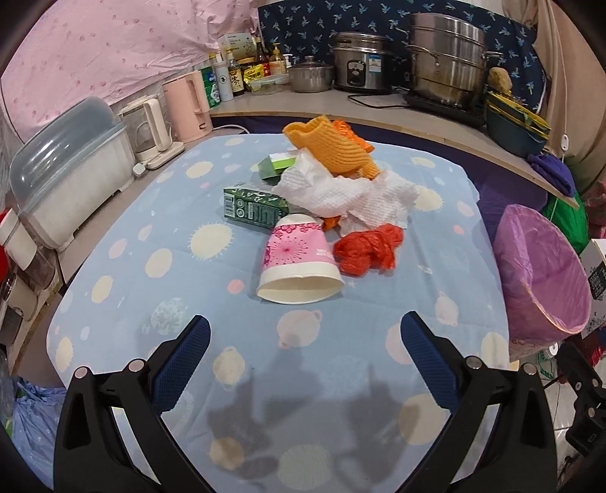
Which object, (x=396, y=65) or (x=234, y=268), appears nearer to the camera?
(x=234, y=268)

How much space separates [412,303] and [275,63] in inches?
46.13

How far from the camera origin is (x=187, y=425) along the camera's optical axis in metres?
0.15

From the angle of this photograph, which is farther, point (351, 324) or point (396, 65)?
point (396, 65)

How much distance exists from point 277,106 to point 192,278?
0.63 metres

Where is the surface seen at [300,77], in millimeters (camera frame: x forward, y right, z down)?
(728, -11, -649)

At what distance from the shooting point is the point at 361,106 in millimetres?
603

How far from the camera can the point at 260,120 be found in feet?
2.20

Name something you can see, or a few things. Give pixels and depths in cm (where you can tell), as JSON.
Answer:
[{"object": "orange foam net", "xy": [332, 150]}, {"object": "green carton", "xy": [253, 208], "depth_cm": 28.6}, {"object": "bin", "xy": [541, 273]}, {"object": "blue spotted tablecloth", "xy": [177, 265], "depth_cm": 27.9}, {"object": "crumpled red bag", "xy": [368, 249], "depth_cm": 24.0}, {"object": "tipped pink paper cup", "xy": [299, 261], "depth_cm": 21.8}]

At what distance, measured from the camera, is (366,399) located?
0.17 metres

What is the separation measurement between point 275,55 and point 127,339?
48.33 inches

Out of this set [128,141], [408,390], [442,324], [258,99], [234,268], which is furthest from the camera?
[258,99]

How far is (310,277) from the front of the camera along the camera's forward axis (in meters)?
0.21

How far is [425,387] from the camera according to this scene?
0.17 meters

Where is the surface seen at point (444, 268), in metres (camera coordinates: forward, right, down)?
(0.254, 0.177, 0.028)

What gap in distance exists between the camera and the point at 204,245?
0.982 feet

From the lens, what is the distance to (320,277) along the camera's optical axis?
20.9cm

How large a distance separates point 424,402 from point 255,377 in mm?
160
